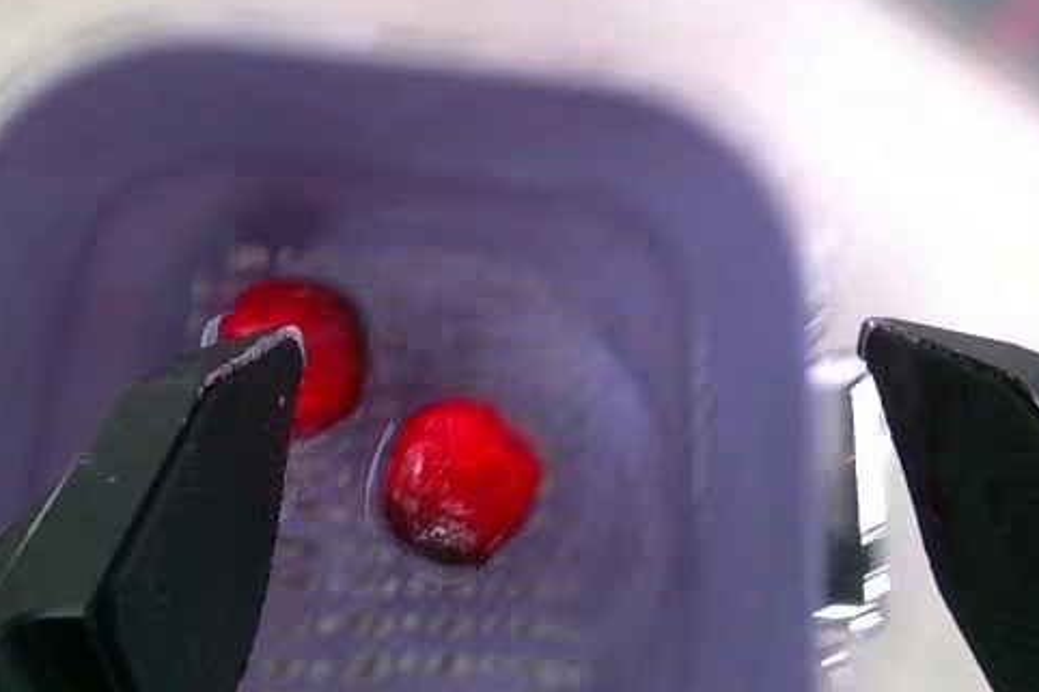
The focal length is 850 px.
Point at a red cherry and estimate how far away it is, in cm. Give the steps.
Position in the image: (464, 473)
Edge pixels: (443, 562), (482, 403)
Apparent size = √((482 - 443)² + (562 - 403)²) = 164 px
Real size ≈ 3.4 cm
Depth = focal length · real size / apparent size = 850 · 3.4 / 164 = 17.6 cm
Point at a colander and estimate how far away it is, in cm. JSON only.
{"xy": [546, 246], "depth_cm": 18.4}
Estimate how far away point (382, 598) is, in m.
0.18
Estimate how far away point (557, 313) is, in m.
0.19
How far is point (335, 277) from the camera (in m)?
0.19
